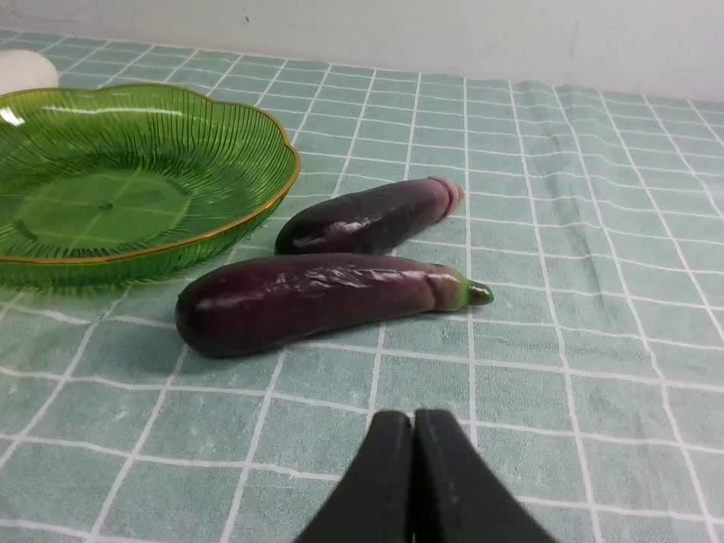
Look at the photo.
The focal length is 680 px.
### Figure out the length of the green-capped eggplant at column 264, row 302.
14.2 cm.

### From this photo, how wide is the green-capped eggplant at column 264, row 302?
3.9 cm.

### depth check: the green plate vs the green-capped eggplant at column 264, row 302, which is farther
The green plate.

